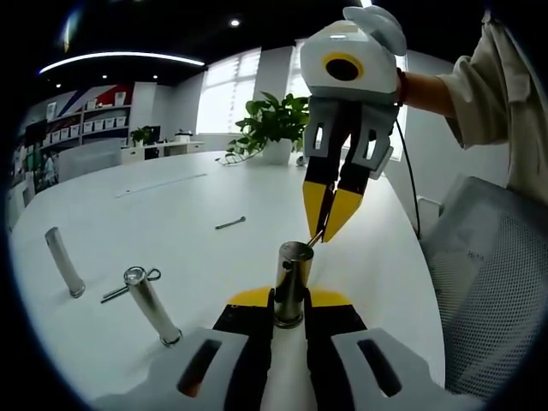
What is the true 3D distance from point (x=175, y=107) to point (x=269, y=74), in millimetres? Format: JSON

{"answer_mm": 3293}

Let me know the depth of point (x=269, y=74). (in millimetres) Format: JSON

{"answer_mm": 2367}

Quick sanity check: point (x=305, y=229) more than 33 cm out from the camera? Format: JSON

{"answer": false}

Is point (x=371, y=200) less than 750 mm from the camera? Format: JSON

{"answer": true}

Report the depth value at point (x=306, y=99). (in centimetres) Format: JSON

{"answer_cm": 71.9}

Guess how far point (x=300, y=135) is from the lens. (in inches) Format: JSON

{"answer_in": 30.8}

